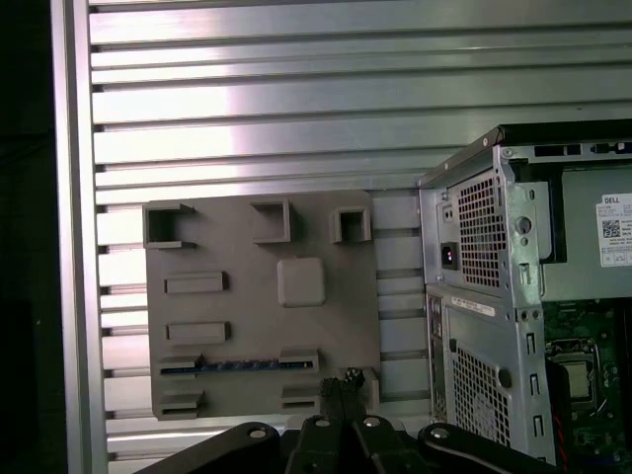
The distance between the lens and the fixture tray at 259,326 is 0.37 m.
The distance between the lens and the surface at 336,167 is 0.38 m.
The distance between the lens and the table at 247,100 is 0.38 m.
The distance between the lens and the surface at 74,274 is 0.38 m.
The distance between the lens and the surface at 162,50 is 0.38 m.
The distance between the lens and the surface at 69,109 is 0.38 m.
